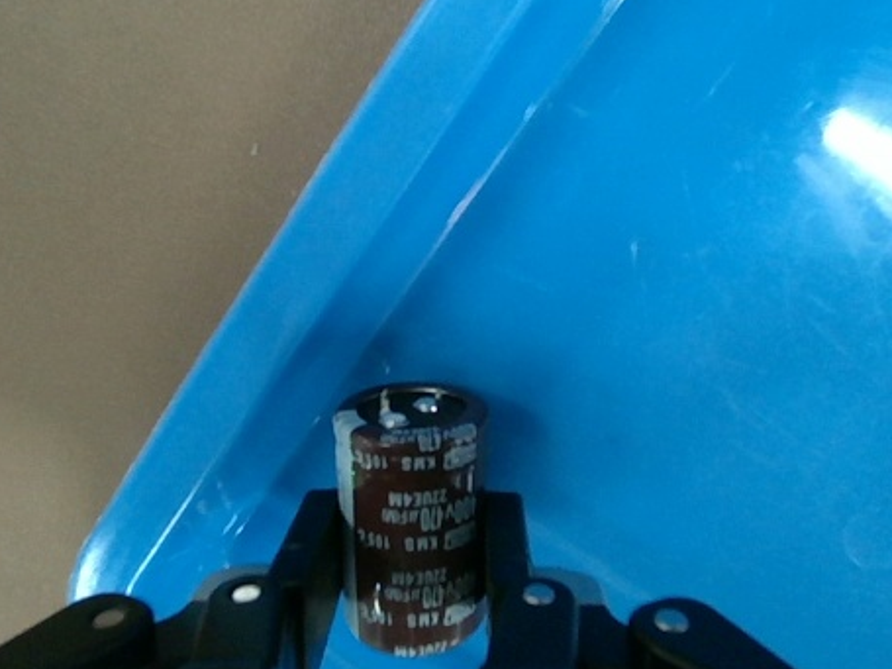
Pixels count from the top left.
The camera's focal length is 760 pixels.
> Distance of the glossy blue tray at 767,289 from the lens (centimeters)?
14.7 cm
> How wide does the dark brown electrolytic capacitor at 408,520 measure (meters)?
0.025 m
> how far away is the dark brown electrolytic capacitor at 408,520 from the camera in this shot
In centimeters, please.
13.7 cm
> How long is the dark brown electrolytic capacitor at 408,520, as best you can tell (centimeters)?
5.1 cm
